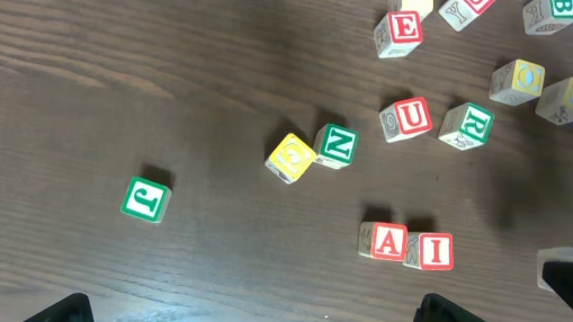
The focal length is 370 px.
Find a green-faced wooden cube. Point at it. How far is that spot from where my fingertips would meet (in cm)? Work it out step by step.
Where the fingertips would meet: pixel (248, 315), depth ≈ 9.5 cm
Green-faced wooden cube: pixel (148, 197), depth ≈ 29.0 cm
Ahead = object depth − fingertip depth = 29.0 − 9.5 = 19.5 cm
Right of the fingertips ≈ -8.1 cm
Down from the fingertips ≈ -2.5 cm
Distance = √(ahead² + right² + down²) = √(19.5² + (-8.1)² + (-2.5)²) = 21.3 cm
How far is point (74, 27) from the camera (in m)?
0.329
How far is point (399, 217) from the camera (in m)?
0.340
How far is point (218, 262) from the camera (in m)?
0.321
